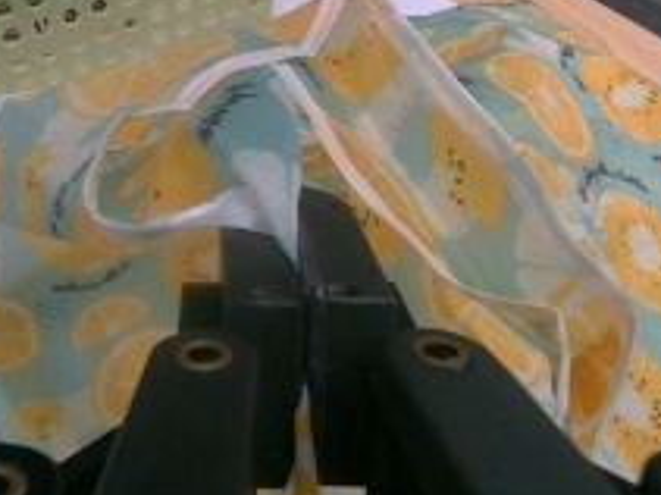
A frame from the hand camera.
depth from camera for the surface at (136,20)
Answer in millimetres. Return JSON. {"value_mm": 332}
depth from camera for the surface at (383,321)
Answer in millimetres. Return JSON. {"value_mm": 81}
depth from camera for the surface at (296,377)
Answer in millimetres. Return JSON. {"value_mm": 84}
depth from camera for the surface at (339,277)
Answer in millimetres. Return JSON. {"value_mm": 84}
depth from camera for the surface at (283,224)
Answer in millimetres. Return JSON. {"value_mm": 103}
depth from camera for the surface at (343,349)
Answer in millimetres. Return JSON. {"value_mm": 80}
